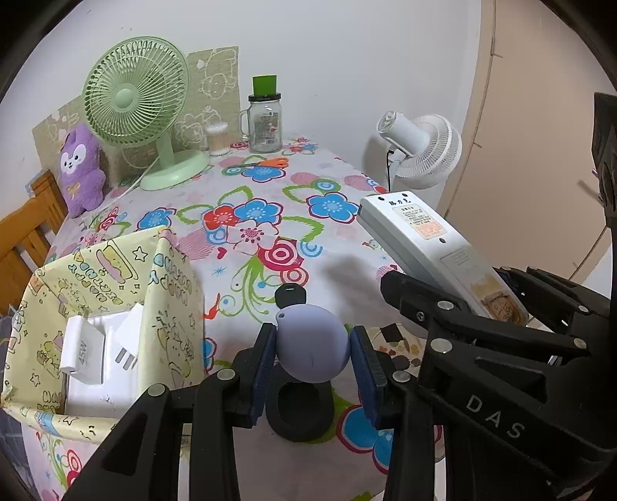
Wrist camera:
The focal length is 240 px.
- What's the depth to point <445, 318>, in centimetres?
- Maybe 7.7 centimetres.
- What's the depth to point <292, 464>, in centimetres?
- Maybe 13.3 centimetres.
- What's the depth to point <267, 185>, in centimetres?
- Maybe 38.7 centimetres.
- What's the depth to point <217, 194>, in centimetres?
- Maybe 36.9 centimetres.
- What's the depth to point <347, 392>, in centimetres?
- Maybe 17.5 centimetres.
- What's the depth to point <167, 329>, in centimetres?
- Maybe 12.1 centimetres.
